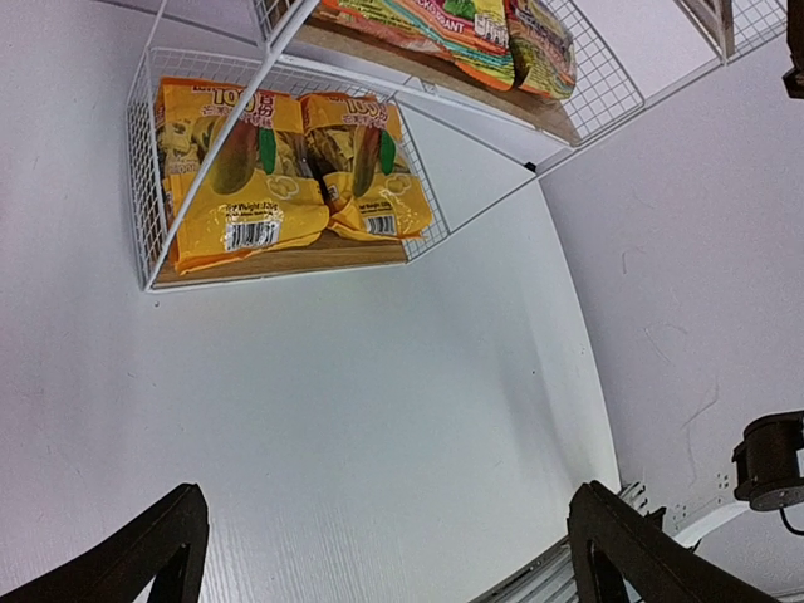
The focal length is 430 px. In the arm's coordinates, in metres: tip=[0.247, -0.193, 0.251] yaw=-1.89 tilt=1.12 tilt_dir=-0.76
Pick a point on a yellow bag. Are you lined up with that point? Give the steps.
Yellow bag: at (378, 201)
Going straight down, the gripper lands at: (164, 493)
Gap right in the image ≈ 0.134 m
Gap up in the image ≈ 0.286 m
Image right, in the arm's axes = (cos(yaw), sin(yaw)) = (cos(-1.89), sin(-1.89)) = (-0.314, -0.949)
Image up, in the arm's axes = (-sin(yaw), cos(yaw)) = (0.949, -0.314)
Move = gap right × image right + gap up × image up = 0.134 × (-0.314, -0.949) + 0.286 × (0.949, -0.314) = (0.229, -0.217) m
New position = tip + move = (0.247, -0.193) + (0.229, -0.217) = (0.476, -0.410) m
Distance to move = √(0.229² + (-0.217)²) = 0.315 m
Lined up (within 0.02 m)? 0.315 ≥ 0.02, so no
